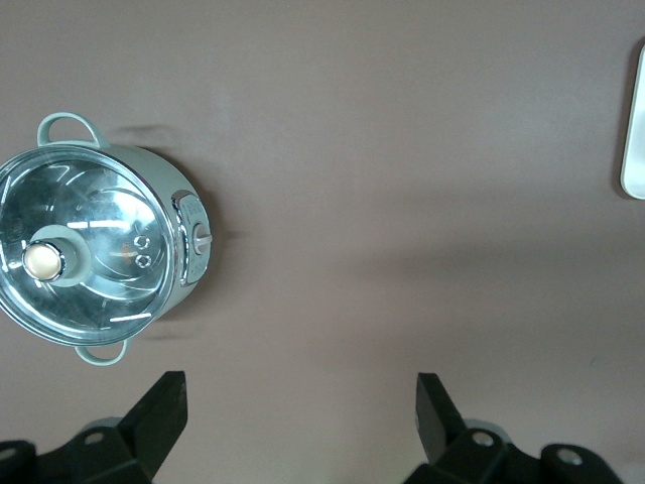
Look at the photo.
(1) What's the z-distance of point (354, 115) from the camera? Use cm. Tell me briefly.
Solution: From the viewpoint of this photo, point (354, 115) is 54.6 centimeters away.
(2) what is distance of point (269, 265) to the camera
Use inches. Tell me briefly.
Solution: From the viewpoint of this photo, point (269, 265) is 23.3 inches away.
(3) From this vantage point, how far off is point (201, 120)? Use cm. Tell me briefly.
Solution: The estimated depth of point (201, 120) from the camera is 55.2 centimeters.
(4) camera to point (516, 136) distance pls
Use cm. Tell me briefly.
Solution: The distance between the lens and point (516, 136) is 54.6 centimeters.
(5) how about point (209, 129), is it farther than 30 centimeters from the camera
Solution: Yep
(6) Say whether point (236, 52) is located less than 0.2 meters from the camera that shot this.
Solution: Nope
